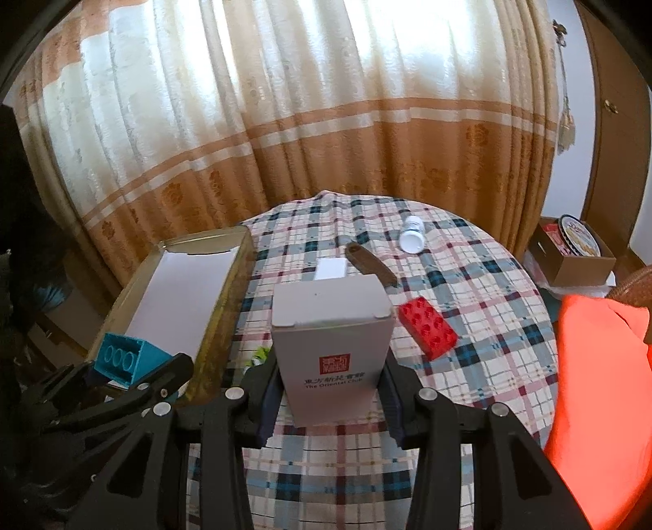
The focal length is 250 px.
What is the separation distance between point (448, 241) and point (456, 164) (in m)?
0.47

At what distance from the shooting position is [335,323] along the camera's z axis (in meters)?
0.08

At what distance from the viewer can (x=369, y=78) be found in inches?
17.94

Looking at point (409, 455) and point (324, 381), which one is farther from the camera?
point (409, 455)

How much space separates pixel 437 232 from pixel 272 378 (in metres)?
0.33

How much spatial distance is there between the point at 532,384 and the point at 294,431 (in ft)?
0.71

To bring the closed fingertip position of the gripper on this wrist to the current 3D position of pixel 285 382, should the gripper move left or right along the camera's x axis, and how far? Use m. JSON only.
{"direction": "left", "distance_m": 0.018}

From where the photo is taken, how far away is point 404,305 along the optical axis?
241mm

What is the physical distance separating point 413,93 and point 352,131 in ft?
0.75

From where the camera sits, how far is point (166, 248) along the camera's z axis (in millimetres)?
393

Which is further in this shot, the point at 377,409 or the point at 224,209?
the point at 224,209

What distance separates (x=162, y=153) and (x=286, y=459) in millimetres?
823

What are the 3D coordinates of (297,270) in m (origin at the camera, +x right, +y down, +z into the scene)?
(-0.043, -0.014, 0.348)

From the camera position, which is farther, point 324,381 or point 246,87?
point 246,87

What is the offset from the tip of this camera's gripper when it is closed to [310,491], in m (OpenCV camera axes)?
(-0.015, 0.123, 0.010)

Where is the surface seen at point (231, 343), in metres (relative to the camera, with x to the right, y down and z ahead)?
(-0.113, 0.073, 0.269)

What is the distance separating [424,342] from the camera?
8.37 inches

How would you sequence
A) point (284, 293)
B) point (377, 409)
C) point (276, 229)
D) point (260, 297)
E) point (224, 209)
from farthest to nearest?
1. point (224, 209)
2. point (276, 229)
3. point (260, 297)
4. point (377, 409)
5. point (284, 293)

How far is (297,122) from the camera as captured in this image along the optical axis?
51.7 centimetres

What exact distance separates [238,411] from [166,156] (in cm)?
81.8

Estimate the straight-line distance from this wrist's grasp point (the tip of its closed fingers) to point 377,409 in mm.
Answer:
101

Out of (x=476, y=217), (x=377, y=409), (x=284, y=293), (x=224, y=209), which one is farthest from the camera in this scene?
(x=476, y=217)

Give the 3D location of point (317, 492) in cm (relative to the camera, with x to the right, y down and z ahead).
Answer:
(-0.8, 15.9, 13.8)

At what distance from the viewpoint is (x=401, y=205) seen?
414mm

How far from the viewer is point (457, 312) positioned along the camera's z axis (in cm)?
23.9

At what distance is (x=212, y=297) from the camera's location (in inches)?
12.55

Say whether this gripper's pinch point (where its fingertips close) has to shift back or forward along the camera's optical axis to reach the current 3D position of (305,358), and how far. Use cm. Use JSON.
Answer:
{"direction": "back", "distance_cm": 4.4}
